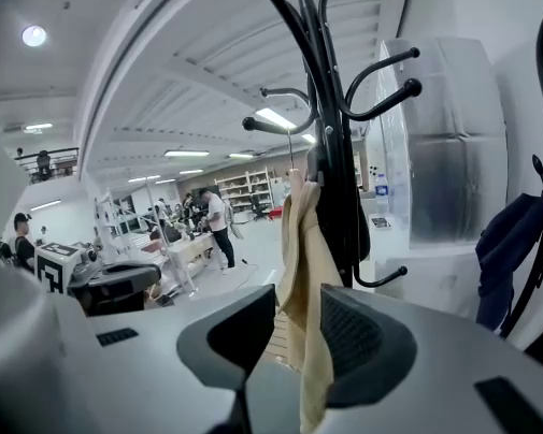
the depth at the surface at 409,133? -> 31.2 cm
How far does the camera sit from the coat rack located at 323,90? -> 18.7 cm
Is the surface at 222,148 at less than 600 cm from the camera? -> Yes
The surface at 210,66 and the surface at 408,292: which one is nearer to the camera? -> The surface at 408,292
